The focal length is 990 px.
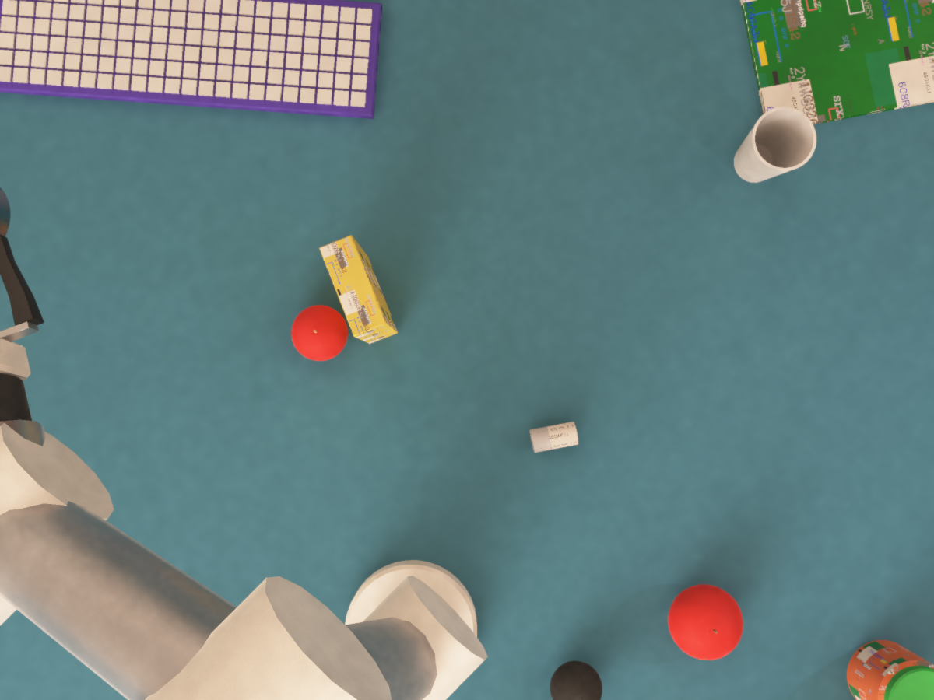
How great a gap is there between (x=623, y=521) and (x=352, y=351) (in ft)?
1.179

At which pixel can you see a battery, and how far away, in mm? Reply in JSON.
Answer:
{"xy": [554, 437], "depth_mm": 1086}

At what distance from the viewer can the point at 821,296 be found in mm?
1119

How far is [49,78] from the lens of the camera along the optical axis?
1.110 meters

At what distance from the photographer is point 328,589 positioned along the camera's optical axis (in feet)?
3.627

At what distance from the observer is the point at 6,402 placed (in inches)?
30.65

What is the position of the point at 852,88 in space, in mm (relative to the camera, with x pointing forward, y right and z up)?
(1118, 436, 296)

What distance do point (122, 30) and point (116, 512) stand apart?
541mm

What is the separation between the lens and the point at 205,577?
1106mm

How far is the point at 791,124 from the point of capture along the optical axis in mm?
1045

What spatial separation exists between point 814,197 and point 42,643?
39.45 inches

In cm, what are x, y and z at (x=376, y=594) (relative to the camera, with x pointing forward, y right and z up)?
(107.1, -9.8, -26.5)

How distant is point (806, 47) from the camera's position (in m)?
1.120

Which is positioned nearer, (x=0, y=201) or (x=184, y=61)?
(x=0, y=201)

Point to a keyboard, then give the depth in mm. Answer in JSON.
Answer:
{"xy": [196, 53], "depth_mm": 1111}

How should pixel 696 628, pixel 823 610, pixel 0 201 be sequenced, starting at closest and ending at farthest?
pixel 0 201 < pixel 696 628 < pixel 823 610

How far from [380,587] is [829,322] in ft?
1.910

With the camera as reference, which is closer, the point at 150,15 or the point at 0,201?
the point at 0,201

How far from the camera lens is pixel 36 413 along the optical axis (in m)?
1.113
